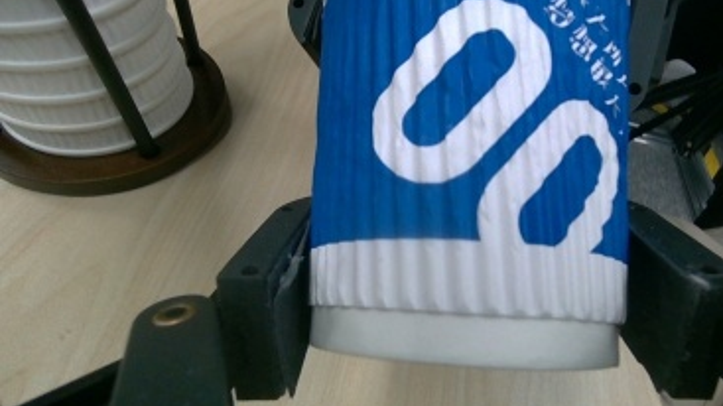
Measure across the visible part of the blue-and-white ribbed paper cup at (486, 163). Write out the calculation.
Real size ≈ 4.9 cm
Endpoints: (316, 162), (623, 164)
Apparent size = √((623 − 316)² + (164 − 162)²) = 307 px
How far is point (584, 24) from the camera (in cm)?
6.2
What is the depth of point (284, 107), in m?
0.238
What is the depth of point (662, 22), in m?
0.107
